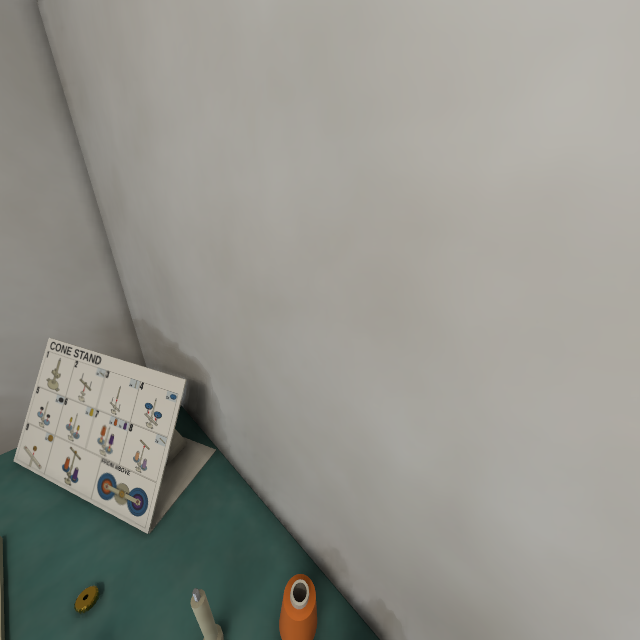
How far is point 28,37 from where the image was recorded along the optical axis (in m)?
0.56

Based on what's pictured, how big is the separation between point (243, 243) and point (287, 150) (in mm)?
124

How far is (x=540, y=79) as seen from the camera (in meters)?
0.12

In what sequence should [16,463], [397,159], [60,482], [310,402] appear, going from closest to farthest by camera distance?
1. [397,159]
2. [310,402]
3. [60,482]
4. [16,463]

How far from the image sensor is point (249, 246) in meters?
0.30

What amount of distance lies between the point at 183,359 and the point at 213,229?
0.41 metres

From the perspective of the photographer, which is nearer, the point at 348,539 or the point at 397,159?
the point at 397,159

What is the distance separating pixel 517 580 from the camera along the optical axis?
199 mm

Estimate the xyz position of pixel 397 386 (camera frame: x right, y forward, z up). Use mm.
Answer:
(71, 220, -61)

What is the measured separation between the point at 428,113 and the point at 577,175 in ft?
0.28

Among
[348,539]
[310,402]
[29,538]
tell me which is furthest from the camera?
[29,538]

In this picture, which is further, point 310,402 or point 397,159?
point 310,402

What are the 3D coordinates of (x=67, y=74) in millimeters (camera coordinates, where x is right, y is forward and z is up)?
(-585, 560, 569)

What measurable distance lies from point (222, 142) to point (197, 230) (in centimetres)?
14.2

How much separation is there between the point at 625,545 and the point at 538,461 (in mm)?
58

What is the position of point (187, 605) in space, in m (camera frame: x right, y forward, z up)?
(-0.215, 0.391, -0.462)

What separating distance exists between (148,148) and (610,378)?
60.9 centimetres

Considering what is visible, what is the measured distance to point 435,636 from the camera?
289 millimetres

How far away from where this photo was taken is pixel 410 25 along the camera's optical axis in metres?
0.14

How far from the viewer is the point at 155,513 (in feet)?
1.64

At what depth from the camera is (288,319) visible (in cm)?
29.4

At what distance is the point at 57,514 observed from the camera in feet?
1.61

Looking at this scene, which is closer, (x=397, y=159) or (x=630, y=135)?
(x=630, y=135)
